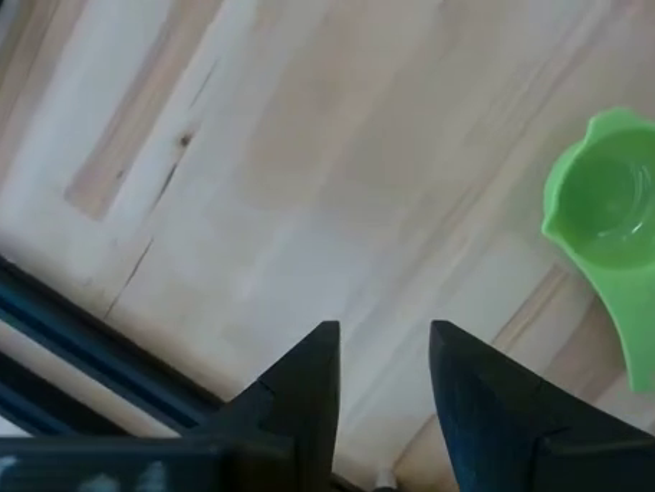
* **end effector lateral offset to the green cup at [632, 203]:** right: 127 millimeters
* **the green cup forward distance from tips along the gripper's pointing direction:** 123 millimeters
